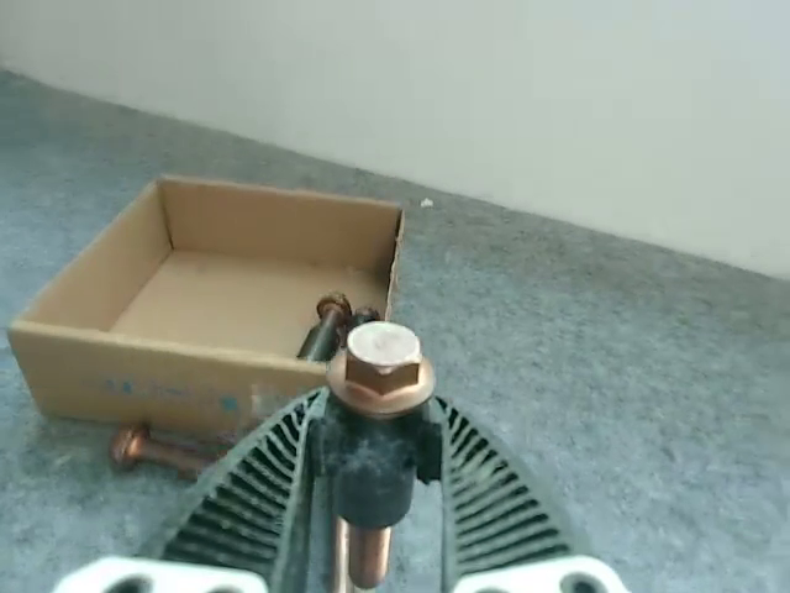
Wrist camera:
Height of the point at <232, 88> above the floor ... 45 mm
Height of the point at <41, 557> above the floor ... 0 mm
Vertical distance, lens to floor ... 214 mm
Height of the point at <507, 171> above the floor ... 30 mm
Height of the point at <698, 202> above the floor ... 40 mm
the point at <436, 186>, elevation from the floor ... 0 mm
